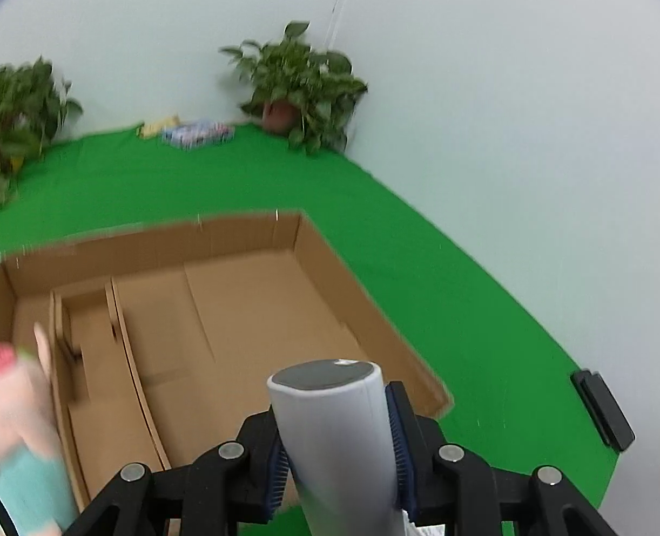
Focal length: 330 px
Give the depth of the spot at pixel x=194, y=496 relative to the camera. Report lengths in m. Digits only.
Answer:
0.055
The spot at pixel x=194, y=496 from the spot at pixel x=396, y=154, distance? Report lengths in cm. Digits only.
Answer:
91.4
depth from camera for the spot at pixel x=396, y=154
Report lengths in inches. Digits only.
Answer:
34.0
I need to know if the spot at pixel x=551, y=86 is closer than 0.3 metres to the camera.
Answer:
No
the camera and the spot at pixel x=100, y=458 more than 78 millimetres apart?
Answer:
Yes
